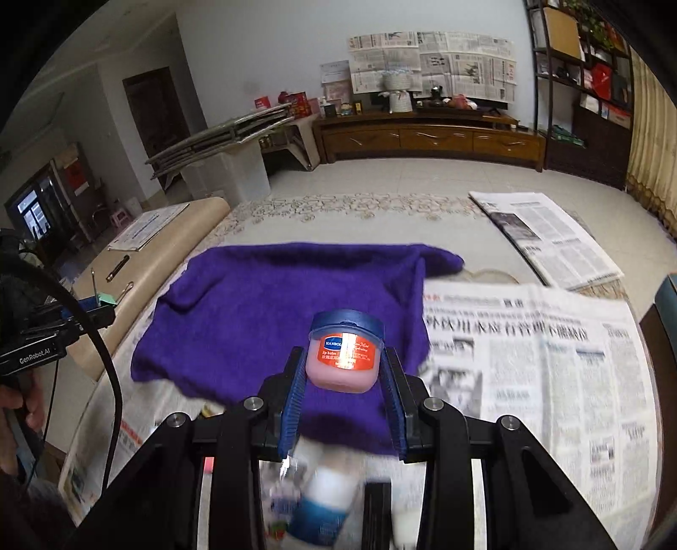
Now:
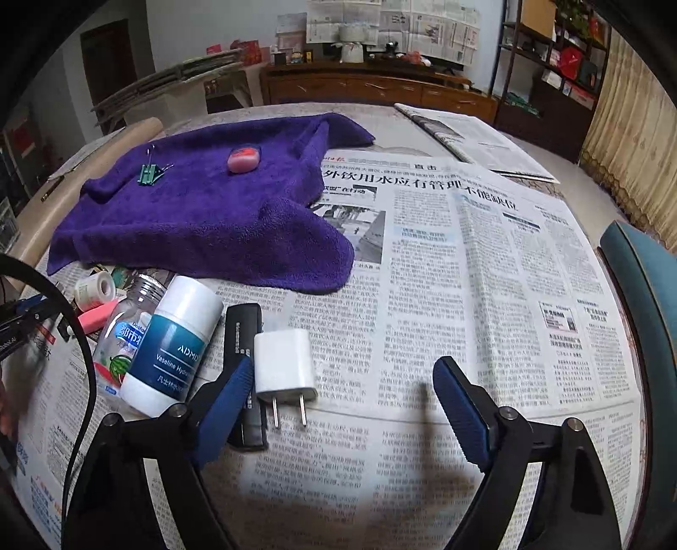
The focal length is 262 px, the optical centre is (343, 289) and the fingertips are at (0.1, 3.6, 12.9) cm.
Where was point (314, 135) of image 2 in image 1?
[414, 279]
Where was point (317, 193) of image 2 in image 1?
[425, 357]
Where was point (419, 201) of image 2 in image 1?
[510, 354]
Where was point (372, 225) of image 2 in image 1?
[473, 391]
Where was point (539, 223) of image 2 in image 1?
[604, 347]
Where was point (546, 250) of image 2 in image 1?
[606, 381]
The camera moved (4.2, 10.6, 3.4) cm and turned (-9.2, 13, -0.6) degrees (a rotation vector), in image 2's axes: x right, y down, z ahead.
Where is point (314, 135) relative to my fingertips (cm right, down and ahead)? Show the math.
In image 1: (414, 279)
Lens distortion: too large to triangulate
Depth ≈ 22.4 cm
Right of the camera ≈ -2.9 cm
Down from the camera ≈ -15.1 cm
Offset = (right, down, depth) − fingertips = (-2.9, -15.1, 22.4) − (0.1, 3.6, 12.9) = (-3.0, -18.7, 9.5) cm
Would closing now pinch that exact spot? no
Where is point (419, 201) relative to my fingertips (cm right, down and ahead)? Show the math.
In image 1: (510, 354)
Lens distortion: too large to triangulate
Depth ≈ 21.5 cm
Right of the camera ≈ 6.7 cm
Down from the camera ≈ -7.8 cm
Offset = (right, down, depth) − fingertips = (6.7, -7.8, 21.5) − (0.1, 3.6, 12.9) = (6.6, -11.4, 8.6) cm
Would closing now pinch that exact spot? no
